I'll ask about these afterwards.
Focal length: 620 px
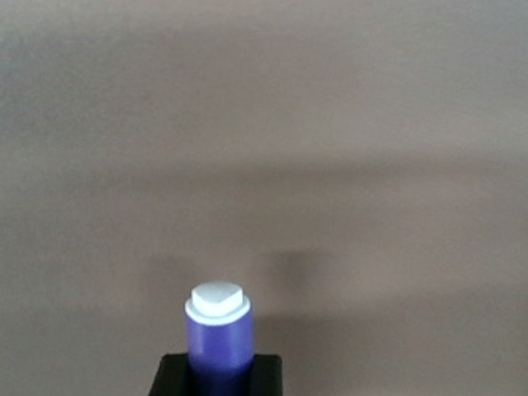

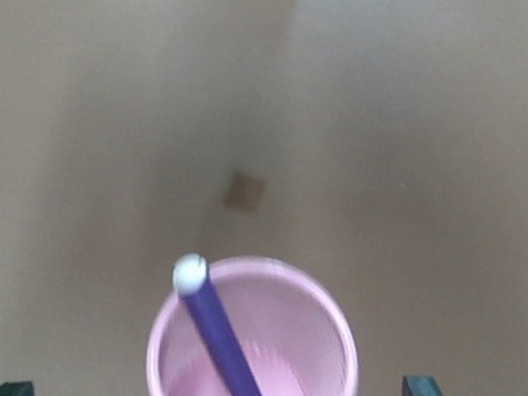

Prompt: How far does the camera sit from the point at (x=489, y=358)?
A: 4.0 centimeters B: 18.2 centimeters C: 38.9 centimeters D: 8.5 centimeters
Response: C

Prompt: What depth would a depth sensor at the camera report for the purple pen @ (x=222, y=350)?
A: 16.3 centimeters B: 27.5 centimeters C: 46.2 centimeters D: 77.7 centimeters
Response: B

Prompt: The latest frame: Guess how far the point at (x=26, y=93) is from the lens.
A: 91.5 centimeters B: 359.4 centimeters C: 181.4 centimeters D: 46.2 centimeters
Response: D

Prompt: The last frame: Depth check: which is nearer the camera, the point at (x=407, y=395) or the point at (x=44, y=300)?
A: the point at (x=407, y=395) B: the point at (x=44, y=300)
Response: A

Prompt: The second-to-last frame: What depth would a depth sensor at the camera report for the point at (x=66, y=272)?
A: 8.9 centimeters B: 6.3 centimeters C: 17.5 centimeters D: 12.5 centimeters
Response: C

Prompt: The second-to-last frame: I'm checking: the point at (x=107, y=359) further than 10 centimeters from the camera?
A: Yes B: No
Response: A

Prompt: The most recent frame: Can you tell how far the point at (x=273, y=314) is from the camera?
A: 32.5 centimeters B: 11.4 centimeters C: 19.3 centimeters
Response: A

